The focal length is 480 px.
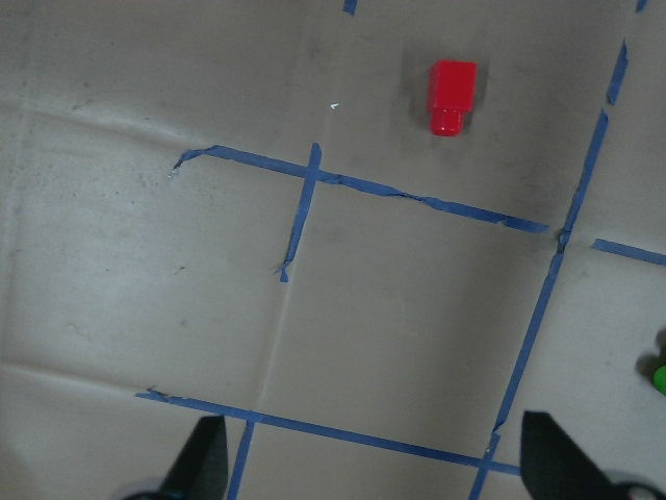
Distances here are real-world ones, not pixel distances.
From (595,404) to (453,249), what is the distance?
0.22 meters

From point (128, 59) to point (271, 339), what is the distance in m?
0.27

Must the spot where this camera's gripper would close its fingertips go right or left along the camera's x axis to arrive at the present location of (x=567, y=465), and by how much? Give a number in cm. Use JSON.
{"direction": "right", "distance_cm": 4.4}

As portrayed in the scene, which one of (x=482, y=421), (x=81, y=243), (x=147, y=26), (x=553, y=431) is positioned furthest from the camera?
(x=482, y=421)

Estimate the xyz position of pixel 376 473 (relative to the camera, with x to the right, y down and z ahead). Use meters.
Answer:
(0.041, 0.225, 0.488)

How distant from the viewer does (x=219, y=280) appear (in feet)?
1.46

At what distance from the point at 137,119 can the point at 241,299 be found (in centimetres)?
18.1

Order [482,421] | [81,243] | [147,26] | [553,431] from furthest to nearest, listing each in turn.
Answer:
[482,421] > [81,243] > [147,26] > [553,431]

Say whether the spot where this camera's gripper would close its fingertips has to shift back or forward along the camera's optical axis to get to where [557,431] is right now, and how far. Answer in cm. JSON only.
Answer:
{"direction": "back", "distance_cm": 3.1}

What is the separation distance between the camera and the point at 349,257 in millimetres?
442

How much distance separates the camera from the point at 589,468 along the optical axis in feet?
0.37

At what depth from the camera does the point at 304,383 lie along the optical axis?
0.47m

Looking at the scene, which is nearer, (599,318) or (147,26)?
(147,26)

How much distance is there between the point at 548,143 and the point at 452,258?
131 mm

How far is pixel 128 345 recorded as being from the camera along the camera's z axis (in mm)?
454

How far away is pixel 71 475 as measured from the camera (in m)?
0.48

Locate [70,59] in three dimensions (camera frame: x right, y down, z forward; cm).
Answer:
(-22.1, -15.9, 40.2)

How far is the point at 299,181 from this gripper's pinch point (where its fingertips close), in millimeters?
295

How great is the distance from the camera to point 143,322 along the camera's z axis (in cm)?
45.0

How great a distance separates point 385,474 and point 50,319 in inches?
14.03

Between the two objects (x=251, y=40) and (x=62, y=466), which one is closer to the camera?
(x=251, y=40)

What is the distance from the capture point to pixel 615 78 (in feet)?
1.36

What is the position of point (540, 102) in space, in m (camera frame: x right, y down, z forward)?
(0.178, -0.127, 0.418)

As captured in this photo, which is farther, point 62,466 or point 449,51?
point 62,466

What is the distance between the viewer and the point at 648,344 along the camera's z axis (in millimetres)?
466

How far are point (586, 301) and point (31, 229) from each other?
1.680ft

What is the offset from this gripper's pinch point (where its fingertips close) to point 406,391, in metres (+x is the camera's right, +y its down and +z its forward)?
(0.057, 0.079, 0.310)
